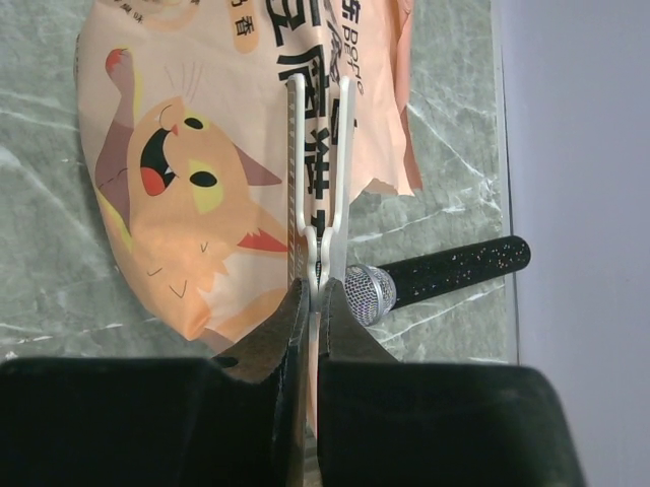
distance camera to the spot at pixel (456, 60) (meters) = 0.413
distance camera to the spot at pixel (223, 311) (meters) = 0.198
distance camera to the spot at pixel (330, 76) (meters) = 0.147
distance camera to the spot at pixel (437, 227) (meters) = 0.405
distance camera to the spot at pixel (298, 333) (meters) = 0.095
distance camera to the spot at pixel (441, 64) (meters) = 0.403
